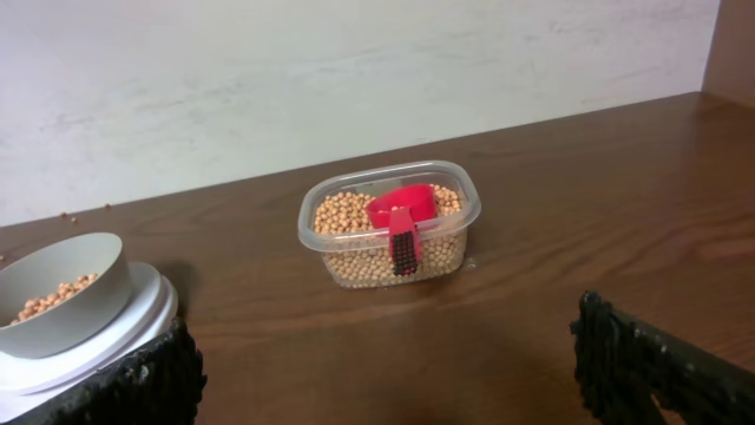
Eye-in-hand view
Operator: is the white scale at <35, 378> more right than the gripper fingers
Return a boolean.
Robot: false
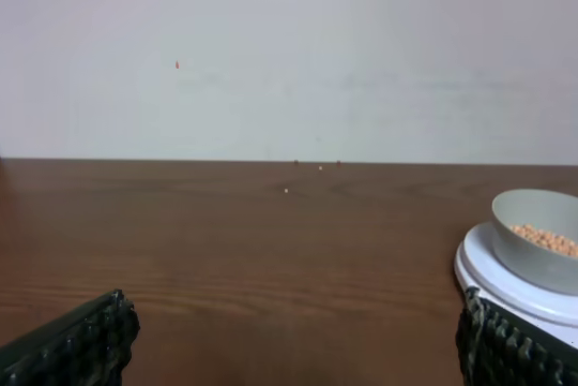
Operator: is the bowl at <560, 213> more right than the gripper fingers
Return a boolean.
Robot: true
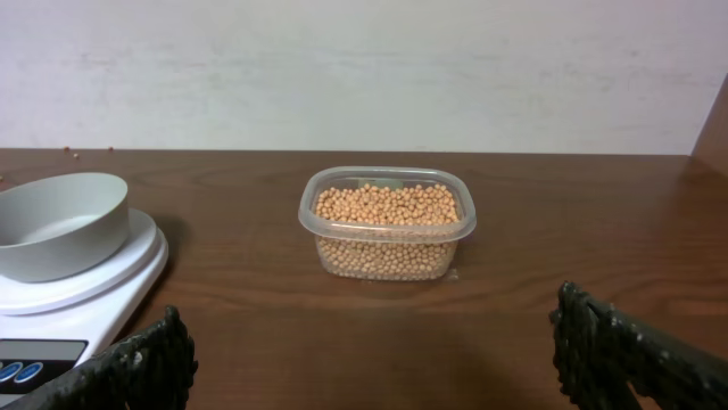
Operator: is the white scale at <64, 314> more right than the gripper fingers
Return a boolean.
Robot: false
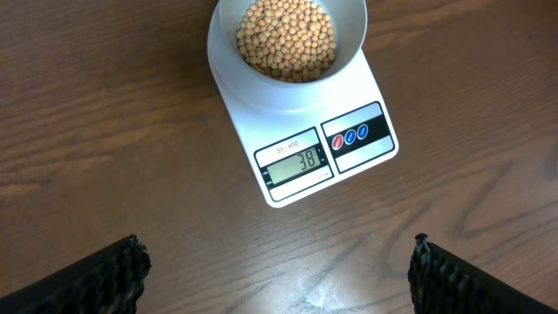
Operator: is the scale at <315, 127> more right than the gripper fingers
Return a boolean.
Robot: true
